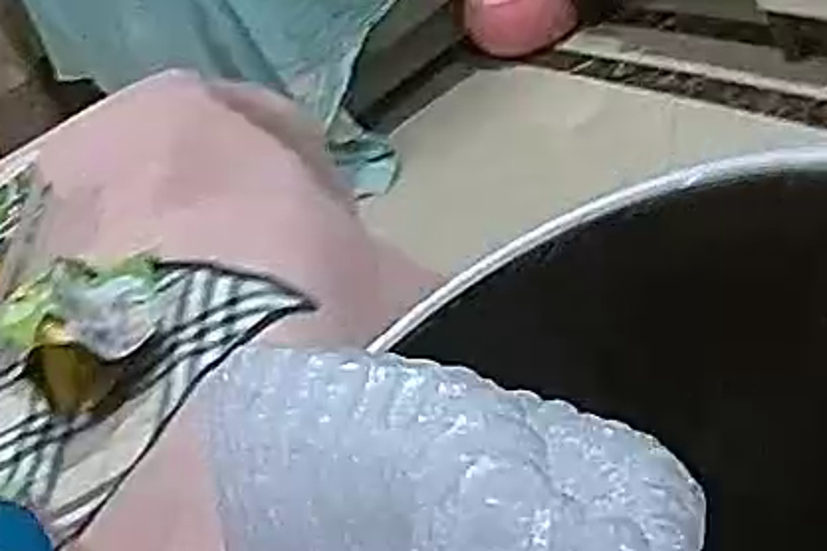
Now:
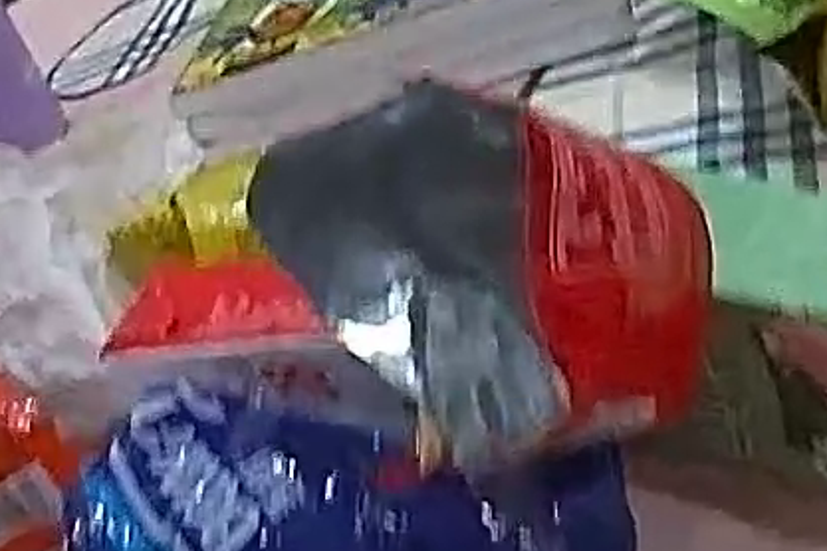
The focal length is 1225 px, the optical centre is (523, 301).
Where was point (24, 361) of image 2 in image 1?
out of view
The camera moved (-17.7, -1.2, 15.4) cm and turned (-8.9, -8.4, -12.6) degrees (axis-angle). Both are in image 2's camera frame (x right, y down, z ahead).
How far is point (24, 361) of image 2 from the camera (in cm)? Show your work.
Match in image 1: out of view, so can't triangulate
Depth ≈ 29.4 cm
